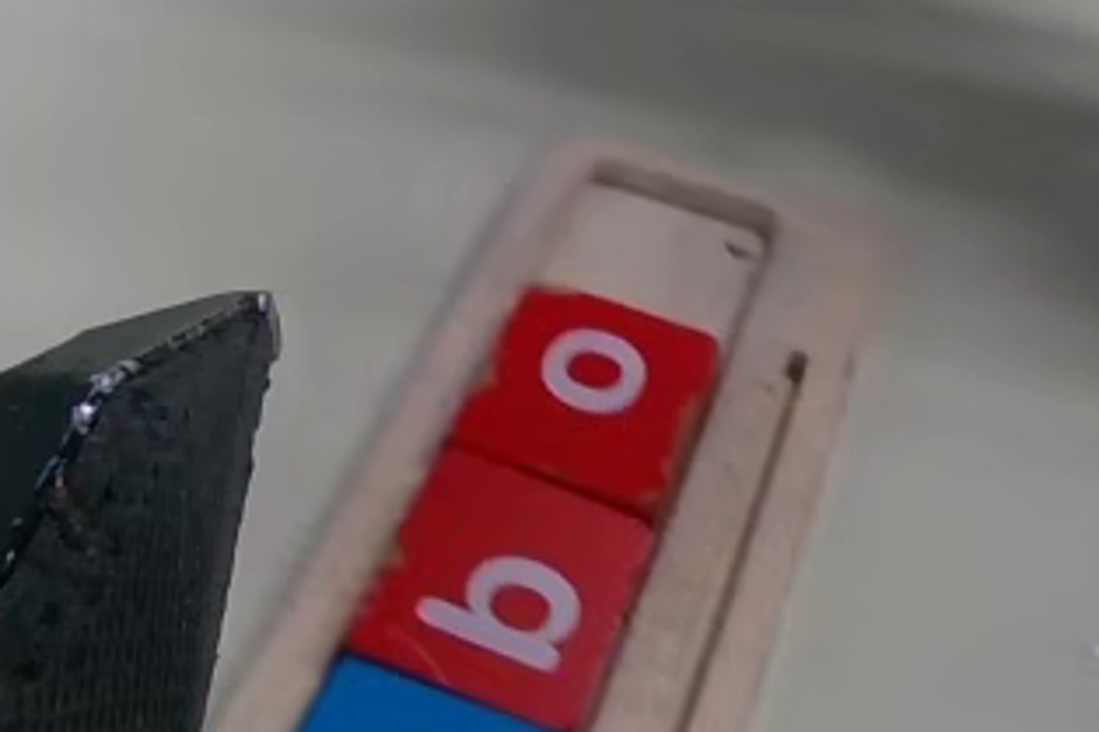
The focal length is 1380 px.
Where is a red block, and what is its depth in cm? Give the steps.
Pixel: (502, 597)
Opposite edges: (393, 544), (617, 634)
Apparent size = √((617 - 393)² + (634 - 544)²) = 241 px
True size ≈ 3.0 cm
Depth = focal length × true size / apparent size = 1380 × 3.0 / 241 = 17.2 cm
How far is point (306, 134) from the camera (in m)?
0.22
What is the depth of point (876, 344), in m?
0.20
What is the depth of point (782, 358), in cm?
19.8
